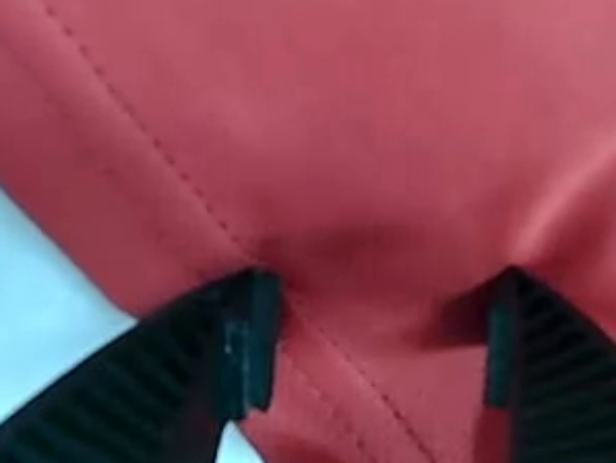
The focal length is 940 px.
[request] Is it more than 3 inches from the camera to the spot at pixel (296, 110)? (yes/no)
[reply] Yes
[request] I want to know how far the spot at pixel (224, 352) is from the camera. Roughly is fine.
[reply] Roughly 5 inches
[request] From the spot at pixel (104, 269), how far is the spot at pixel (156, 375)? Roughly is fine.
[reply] Roughly 1 inch
